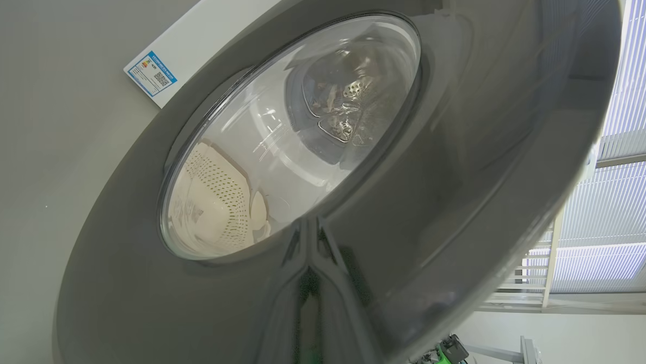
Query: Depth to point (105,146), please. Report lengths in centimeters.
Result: Depth: 49.2 cm.
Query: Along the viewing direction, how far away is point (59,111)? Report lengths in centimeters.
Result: Close to 43.3 cm.
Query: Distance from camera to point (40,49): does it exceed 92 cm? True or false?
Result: False.
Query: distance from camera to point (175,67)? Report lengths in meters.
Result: I'd estimate 0.493 m.
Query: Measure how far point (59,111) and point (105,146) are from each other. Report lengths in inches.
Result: Straight line: 3.6 in.
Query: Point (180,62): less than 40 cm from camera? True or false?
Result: False.
